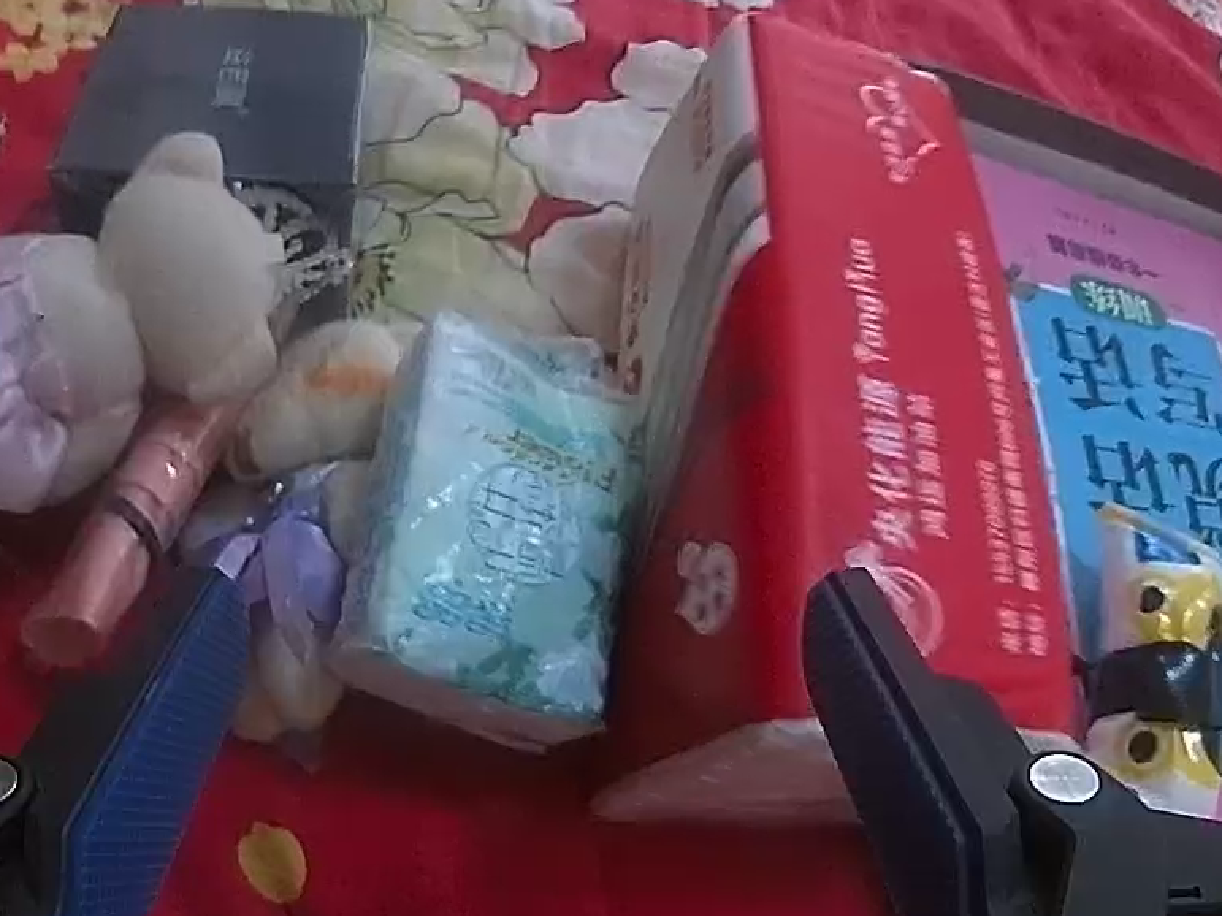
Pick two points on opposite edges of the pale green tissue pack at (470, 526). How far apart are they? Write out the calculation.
True span ≈ 5.2 cm
Opposite edges: (365, 504), (624, 559)
Apparent span = √((624 - 365)² + (559 - 504)²) = 265 px
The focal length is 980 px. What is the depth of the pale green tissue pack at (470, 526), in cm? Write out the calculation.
Distance = focal length × true span / apparent span = 980 × 5.2 / 265 = 19.2 cm
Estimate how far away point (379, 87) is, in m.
0.324
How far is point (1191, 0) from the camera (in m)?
0.538
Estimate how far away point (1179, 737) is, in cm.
19.3
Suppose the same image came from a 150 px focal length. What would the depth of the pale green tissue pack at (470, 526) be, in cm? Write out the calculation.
Distance = focal length × true span / apparent span = 150 × 5.2 / 265 = 2.9 cm
